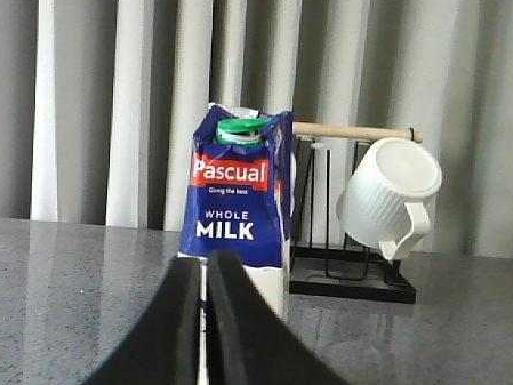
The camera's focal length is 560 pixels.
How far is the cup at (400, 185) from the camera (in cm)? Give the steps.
Actual size ≈ 11.8 cm
Endpoints: (365, 244), (423, 149)
Size in the image = sqrt((423 - 365)^2 + (244 - 149)^2) = 111 px
Distance = focal length * actual size / size in the image = 560 * 11.8 / 111 = 59.5 cm
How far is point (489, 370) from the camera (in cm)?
46.1
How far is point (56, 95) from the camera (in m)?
0.765
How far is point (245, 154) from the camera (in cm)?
35.0
